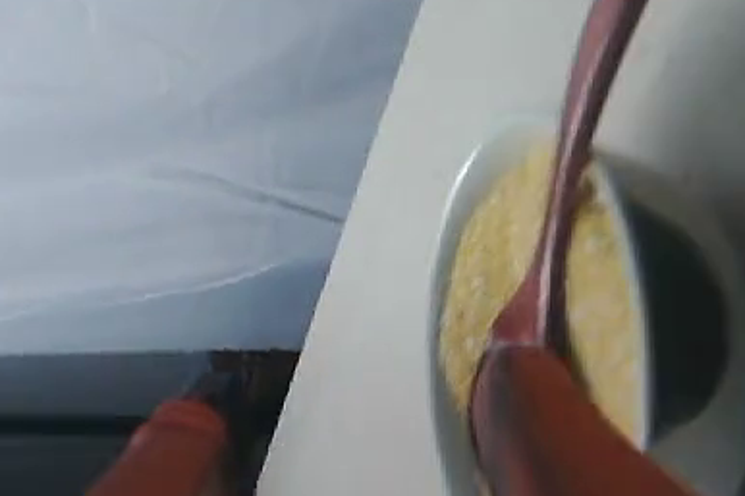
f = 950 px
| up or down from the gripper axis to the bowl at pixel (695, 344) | down |
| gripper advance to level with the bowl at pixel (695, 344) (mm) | 79 |
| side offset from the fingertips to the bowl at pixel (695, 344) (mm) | right 71 |
